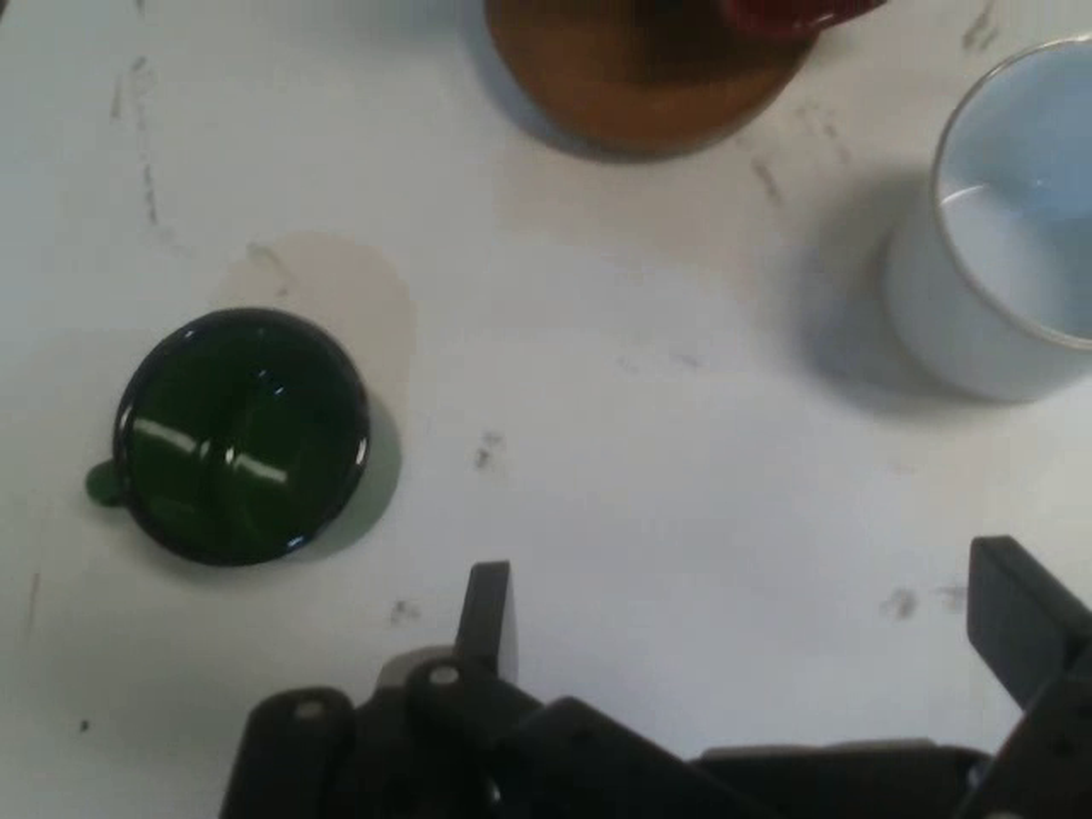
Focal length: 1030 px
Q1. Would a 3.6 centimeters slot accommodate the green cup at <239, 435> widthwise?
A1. no

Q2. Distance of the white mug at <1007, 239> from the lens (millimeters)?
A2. 394 millimeters or so.

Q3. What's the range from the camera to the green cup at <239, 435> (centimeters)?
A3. Around 40.3 centimeters.

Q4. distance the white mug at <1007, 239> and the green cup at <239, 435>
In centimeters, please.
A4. Somewhere around 30.3 centimeters.

